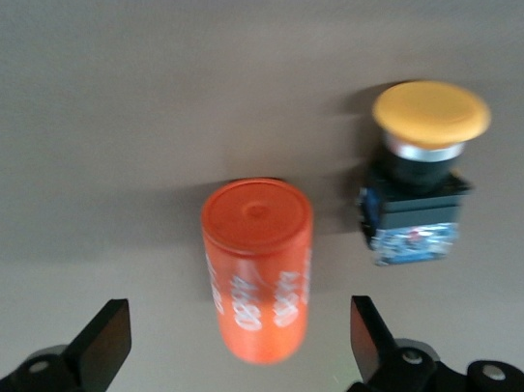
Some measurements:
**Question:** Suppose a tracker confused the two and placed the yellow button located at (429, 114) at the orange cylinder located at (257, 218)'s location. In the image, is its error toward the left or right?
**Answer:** left

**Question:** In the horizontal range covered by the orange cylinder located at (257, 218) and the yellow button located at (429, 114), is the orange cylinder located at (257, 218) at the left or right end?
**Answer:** left

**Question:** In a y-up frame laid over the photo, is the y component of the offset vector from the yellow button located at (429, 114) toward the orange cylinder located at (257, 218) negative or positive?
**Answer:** negative

